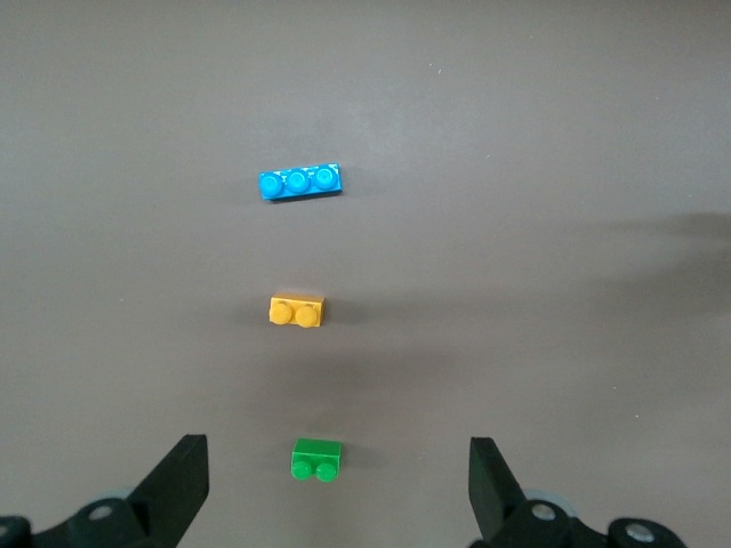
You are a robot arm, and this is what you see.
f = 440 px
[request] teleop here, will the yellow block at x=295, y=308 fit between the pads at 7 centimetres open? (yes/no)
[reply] yes
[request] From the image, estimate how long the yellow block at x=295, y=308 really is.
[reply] 6.3 centimetres.
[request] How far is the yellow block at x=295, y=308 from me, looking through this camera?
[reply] Depth: 54.6 centimetres.
